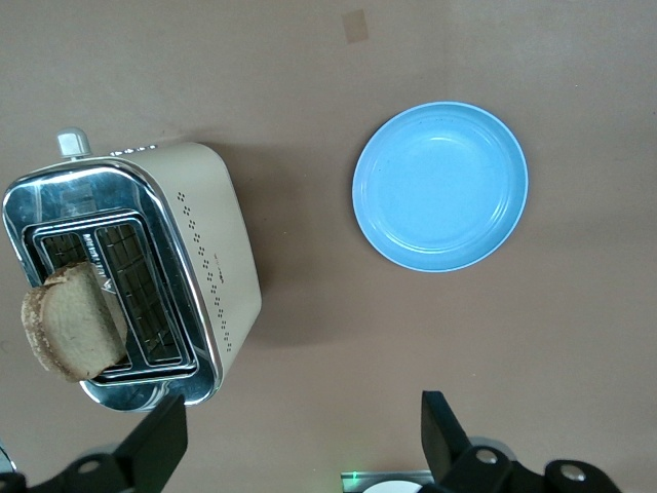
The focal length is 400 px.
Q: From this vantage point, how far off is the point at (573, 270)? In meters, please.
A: About 0.50 meters
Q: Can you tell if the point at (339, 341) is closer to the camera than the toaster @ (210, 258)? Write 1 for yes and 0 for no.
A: 0
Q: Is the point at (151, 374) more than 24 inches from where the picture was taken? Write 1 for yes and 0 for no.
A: 0
